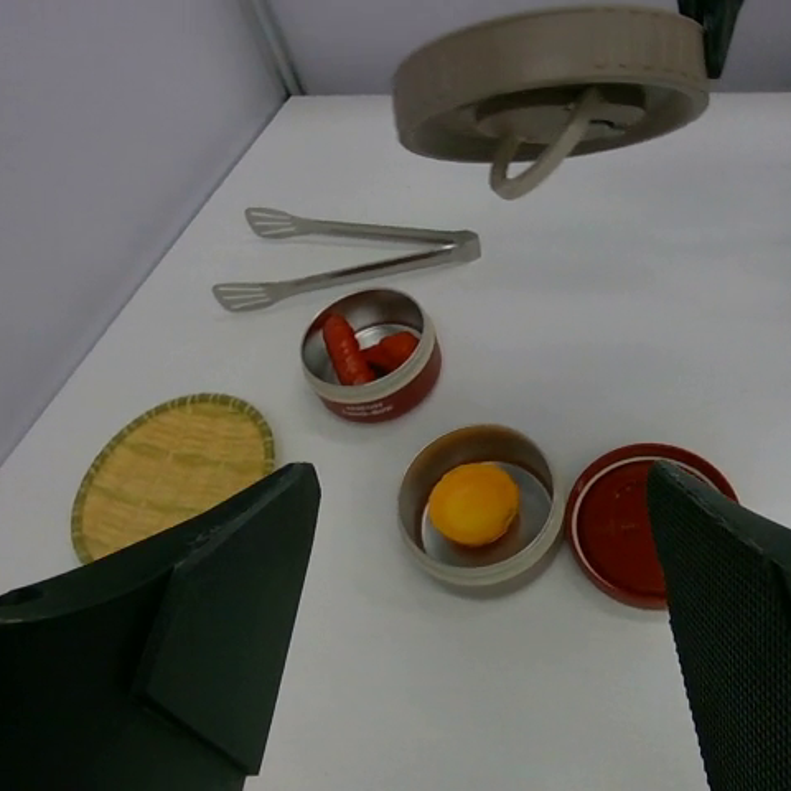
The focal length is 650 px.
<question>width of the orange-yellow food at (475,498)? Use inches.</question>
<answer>2.4 inches</answer>
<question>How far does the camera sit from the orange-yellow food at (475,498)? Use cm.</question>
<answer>45.4 centimeters</answer>
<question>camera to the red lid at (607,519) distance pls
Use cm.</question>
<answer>45.1 centimeters</answer>
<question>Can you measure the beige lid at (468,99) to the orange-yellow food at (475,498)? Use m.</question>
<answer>0.302 meters</answer>
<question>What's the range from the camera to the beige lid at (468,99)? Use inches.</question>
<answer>7.9 inches</answer>
